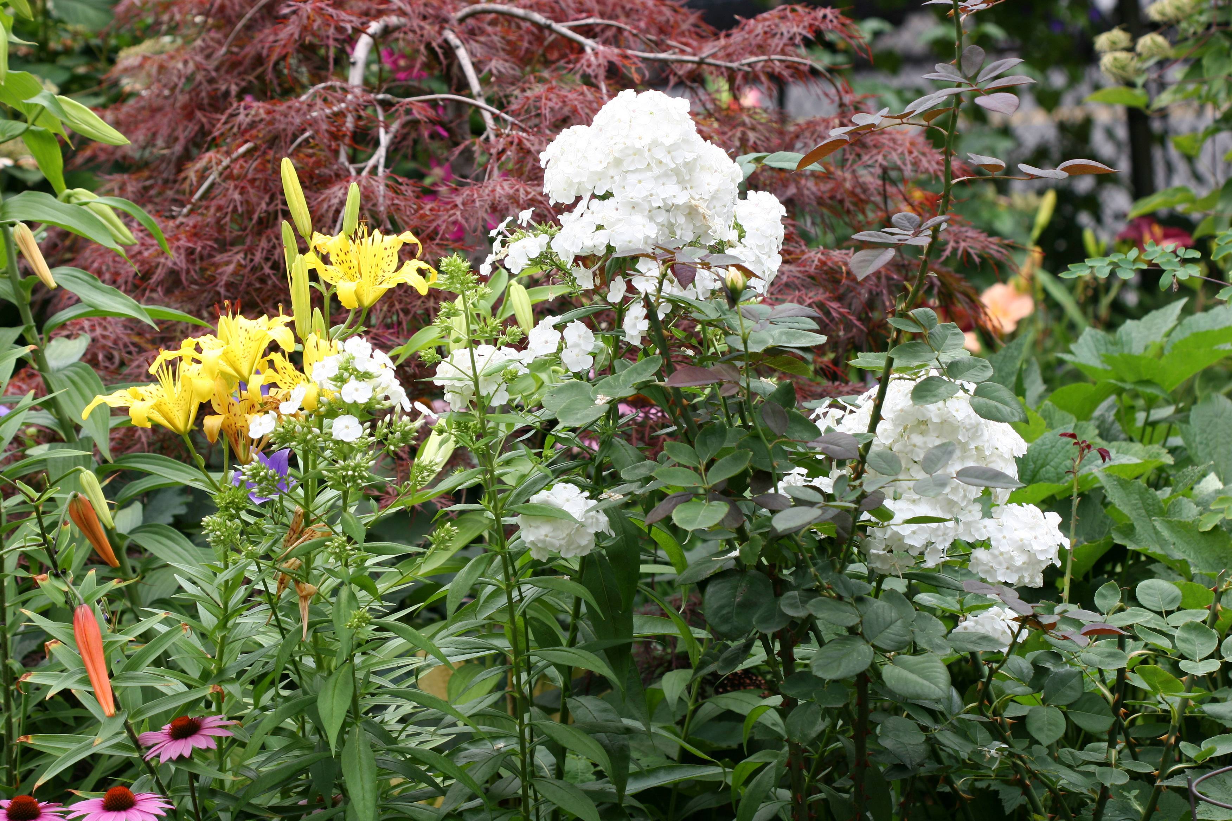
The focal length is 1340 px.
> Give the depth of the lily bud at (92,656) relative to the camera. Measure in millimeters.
974
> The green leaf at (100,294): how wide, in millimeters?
23
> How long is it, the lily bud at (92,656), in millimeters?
84
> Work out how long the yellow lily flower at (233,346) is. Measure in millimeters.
106
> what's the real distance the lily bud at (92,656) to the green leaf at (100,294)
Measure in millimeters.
381
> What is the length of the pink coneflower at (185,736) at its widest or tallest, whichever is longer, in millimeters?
73
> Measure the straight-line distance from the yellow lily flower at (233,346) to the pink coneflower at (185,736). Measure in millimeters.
296
